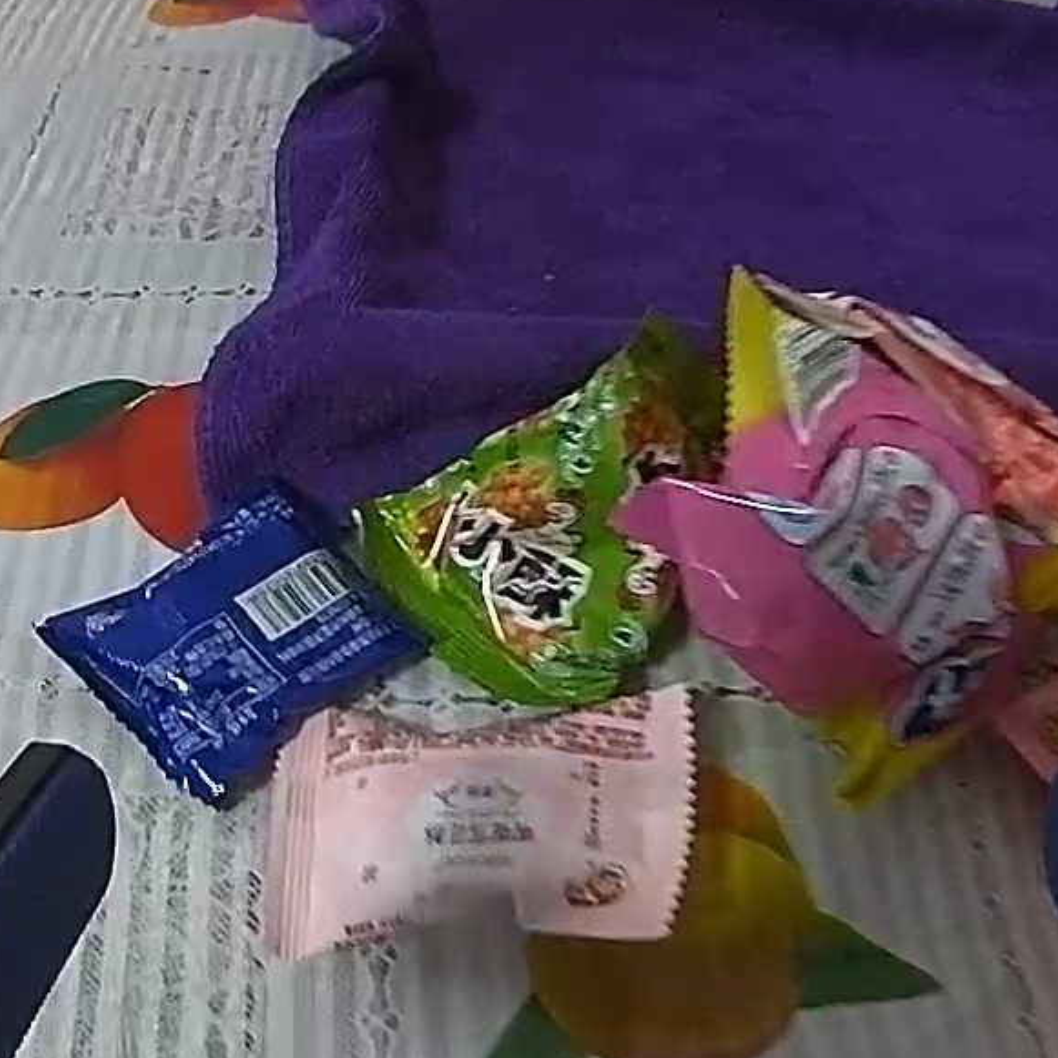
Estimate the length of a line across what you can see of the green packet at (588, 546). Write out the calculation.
True span ≈ 5.4 cm
Edge pixels: (510, 425), (653, 647)
Span in the image = √((653 - 510)² + (647 - 425)²) = 264 px
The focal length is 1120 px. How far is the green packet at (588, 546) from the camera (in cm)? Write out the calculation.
Depth = focal length · true span / span in the image = 1120 · 5.4 / 264 = 22.9 cm
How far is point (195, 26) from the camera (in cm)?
39.0
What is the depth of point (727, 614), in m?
0.185
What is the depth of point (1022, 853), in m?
0.209
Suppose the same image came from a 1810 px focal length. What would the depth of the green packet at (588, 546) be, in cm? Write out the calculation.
Depth = focal length · true span / span in the image = 1810 · 5.4 / 264 = 37.0 cm
